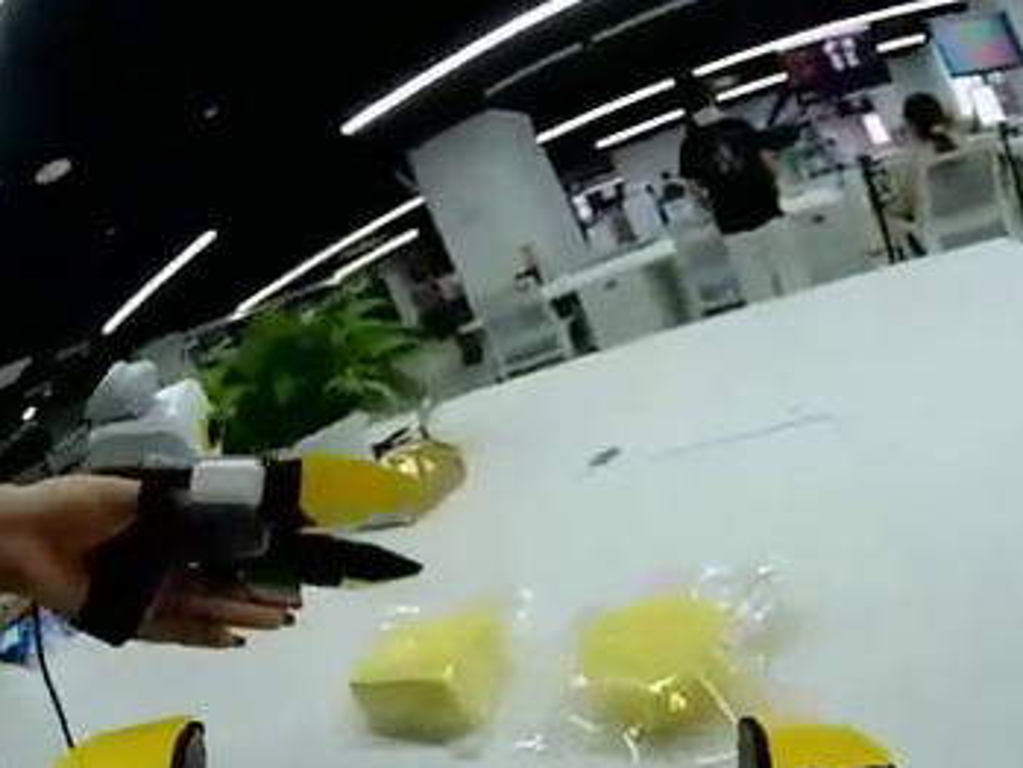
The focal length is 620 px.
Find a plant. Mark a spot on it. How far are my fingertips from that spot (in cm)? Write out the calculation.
Where the fingertips would meet: at (522, 708), depth ≈ 12.8 cm
Plant: at (312, 364), depth ≈ 87.5 cm
Forward = object depth − fingertip depth = 87.5 − 12.8 = 74.7 cm
Right of the fingertips ≈ -24.1 cm
Down from the fingertips ≈ -18.8 cm
Total distance = √(forward² + right² + down²) = √(74.7² + (-24.1)² + (-18.8)²) = 80.7 cm
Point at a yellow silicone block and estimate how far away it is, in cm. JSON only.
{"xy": [429, 684], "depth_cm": 34.6}
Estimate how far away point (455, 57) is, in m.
3.42
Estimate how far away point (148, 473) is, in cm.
27.3
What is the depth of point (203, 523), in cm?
26.2
